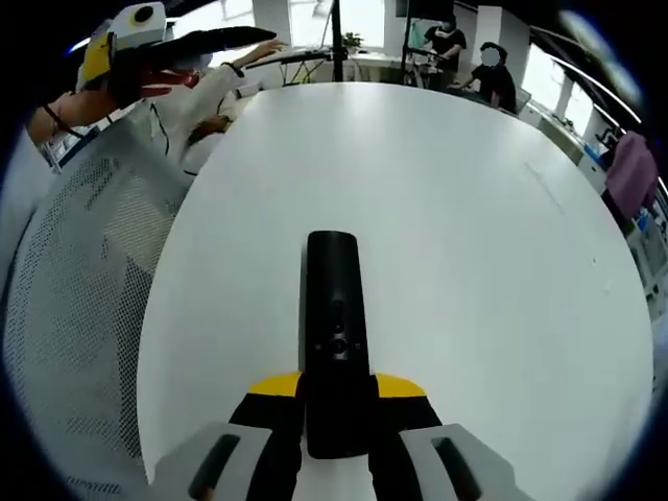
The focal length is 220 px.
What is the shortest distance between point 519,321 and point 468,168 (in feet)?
0.705

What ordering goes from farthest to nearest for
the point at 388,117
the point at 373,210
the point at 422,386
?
the point at 388,117, the point at 373,210, the point at 422,386

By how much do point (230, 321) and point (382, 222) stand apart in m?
0.152

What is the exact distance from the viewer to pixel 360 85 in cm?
46.8

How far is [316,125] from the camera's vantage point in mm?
304

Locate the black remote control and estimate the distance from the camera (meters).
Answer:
(334, 324), 0.120 meters

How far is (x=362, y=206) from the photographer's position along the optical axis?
20.3 centimetres

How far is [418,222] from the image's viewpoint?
0.630 ft

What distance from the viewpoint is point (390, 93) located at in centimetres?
42.5

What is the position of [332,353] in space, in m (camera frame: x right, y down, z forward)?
(-0.002, 0.047, 0.113)

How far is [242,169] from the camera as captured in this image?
245 mm

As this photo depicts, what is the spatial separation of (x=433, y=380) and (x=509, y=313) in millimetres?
93

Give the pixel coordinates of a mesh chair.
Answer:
(73, 303)

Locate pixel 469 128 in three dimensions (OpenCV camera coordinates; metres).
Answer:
(0.278, -0.286, 0.328)

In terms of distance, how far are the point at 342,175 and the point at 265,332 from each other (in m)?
0.177

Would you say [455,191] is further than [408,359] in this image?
Yes

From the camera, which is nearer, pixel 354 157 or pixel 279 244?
pixel 279 244

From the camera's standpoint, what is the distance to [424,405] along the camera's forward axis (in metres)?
0.074

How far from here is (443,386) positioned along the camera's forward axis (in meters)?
0.122

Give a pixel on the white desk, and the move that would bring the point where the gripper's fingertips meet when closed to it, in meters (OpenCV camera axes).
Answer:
(470, 240), offset (0.117, -0.080, 0.054)
